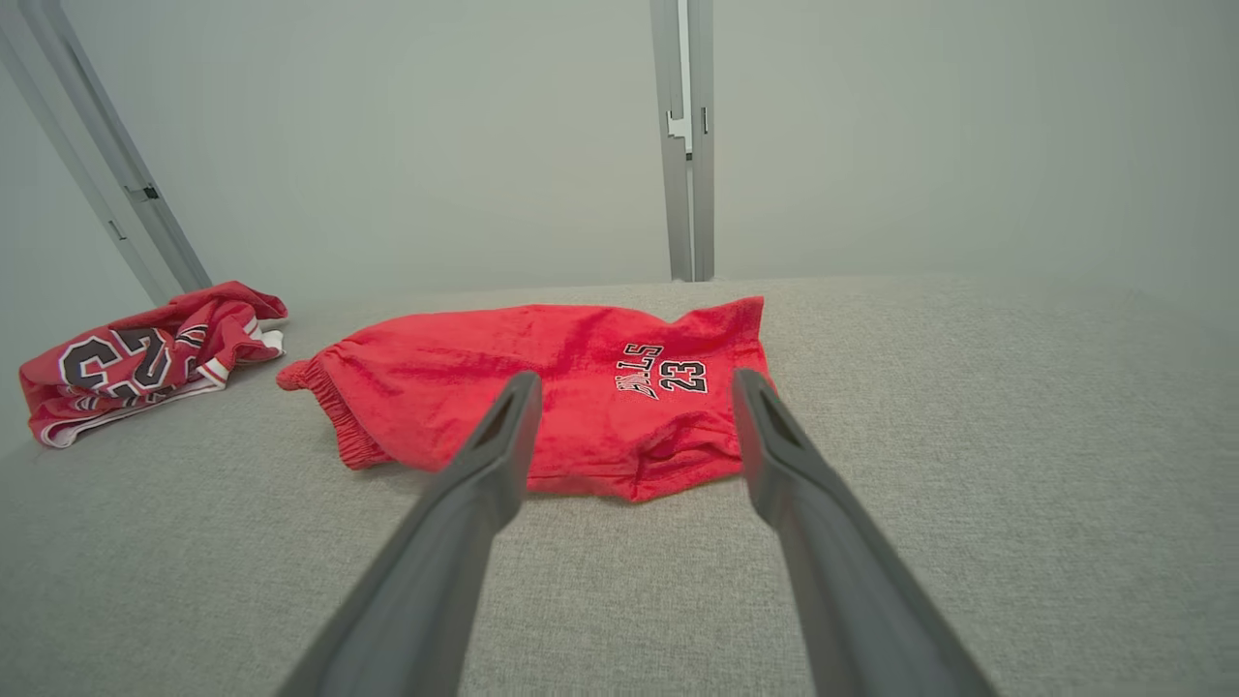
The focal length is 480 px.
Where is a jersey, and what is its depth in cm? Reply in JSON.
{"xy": [136, 359], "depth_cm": 40.3}
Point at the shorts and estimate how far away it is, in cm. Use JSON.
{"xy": [582, 349], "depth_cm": 34.2}
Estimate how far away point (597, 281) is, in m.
0.86
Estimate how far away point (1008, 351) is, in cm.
34.1
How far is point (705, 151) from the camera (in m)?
0.72
